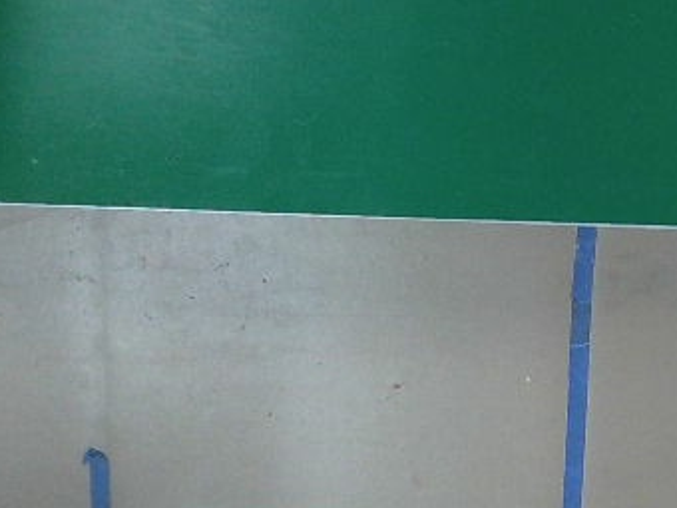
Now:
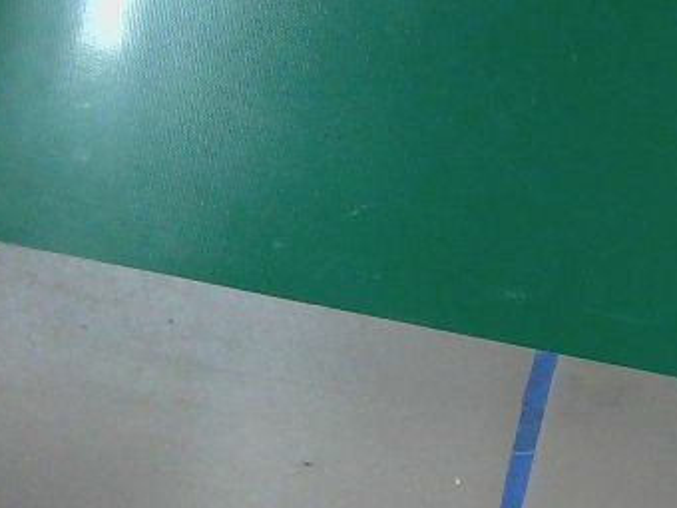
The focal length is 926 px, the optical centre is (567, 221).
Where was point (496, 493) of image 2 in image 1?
[563, 384]
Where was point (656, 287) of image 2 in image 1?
[663, 154]
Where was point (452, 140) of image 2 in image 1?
[477, 60]
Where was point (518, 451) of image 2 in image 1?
[575, 344]
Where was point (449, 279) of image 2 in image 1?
[493, 176]
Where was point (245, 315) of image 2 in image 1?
[326, 263]
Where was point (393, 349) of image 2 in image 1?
[454, 272]
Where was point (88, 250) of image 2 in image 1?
[198, 201]
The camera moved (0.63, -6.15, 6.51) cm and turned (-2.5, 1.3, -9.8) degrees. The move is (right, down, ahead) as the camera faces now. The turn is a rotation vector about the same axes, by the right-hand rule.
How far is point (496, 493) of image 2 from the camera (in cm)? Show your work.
In image 1: (563, 384)
Lens distortion: small
Without the rotation = (563, 384) rotated by (2.5, -1.3, 9.8) degrees = (518, 338)
Shift in y = 338 - 493 = -155 px
Pixels from centre = 338 - 221 = 117 px
Depth = (focal length * move down - pixels from centre * move ahead) / shift = (926 * (-6.15) - 117 * 6.51) / (-155) = (-5694.9 - 761.67) / (-155) = -6456.57 / (-155) = 41.7 cm
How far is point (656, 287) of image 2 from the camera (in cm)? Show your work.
In image 1: (663, 154)
Lens distortion: small
Without the rotation = (663, 154) rotated by (2.5, -1.3, 9.8) degrees = (656, 129)
Shift in y = 129 - 287 = -158 px
Pixels from centre = 129 - 221 = -92 px
Depth = (focal length * move down - pixels from centre * move ahead) / shift = (926 * (-6.15) - (-92) * 6.51) / (-158) = (-5694.9 - (-598.92)) / (-158) = -5095.98 / (-158) = 32.3 cm
